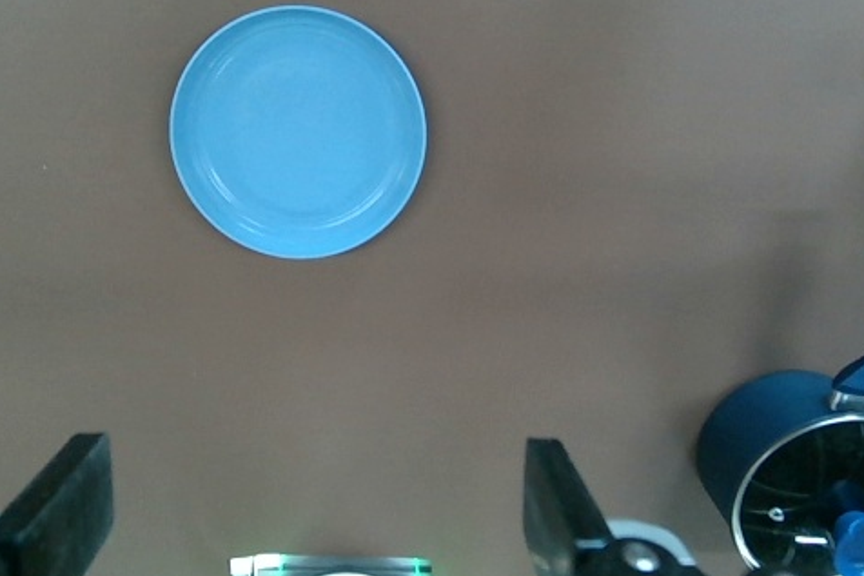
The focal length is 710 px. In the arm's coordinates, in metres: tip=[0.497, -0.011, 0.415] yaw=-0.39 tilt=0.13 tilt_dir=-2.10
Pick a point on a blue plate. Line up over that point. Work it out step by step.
Blue plate: pixel (296, 119)
Where the gripper would land: (361, 146)
Gap right in the image: about -0.052 m
Gap up in the image: about 0.023 m
Image right, in the arm's axes = (cos(yaw), sin(yaw)) = (cos(-0.39), sin(-0.39)) = (0.925, -0.380)
Image up, in the arm's axes = (-sin(yaw), cos(yaw)) = (0.380, 0.925)
Move = gap right * image right + gap up * image up = -0.052 * (0.925, -0.380) + 0.023 * (0.380, 0.925) = (-0.039, 0.041) m
New position = tip + move = (0.497, -0.011) + (-0.039, 0.041) = (0.458, 0.030) m
Distance to move = sqrt((-0.039)^2 + 0.041^2) = 0.057 m
Lined up already (within 0.02 m)? 0.057 >= 0.02, so no
